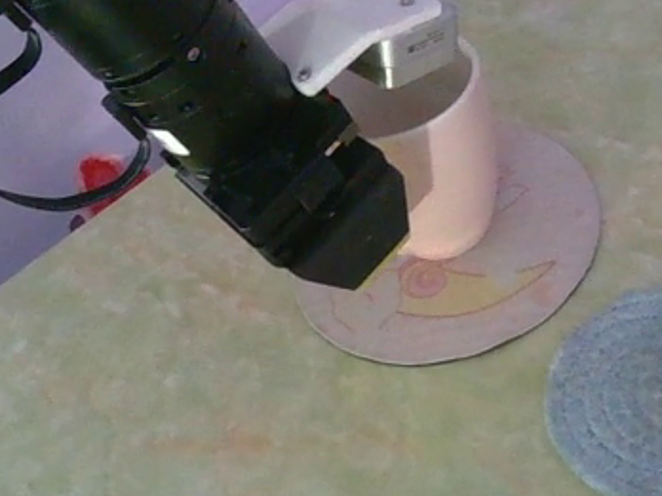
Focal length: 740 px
Report the depth value at the pale coaster located at 476,301. A rough figure will do.
0.38 m
What is the distance between the camera and the pink cup located at 447,164? A rough figure will do.
0.34 m
Depth order question: does the spot at pixel 278,40 come after the spot at pixel 23,438 going away from the camera? (yes/no)
no
Find which of the spot at pixel 409,468 and the spot at pixel 560,166 lies farther from the camera.
the spot at pixel 560,166
Is the spot at pixel 436,228 less than 0.6 m out from the lens? (yes/no)
yes
The spot at pixel 282,443: less than 0.2 m from camera? (yes/no)
no
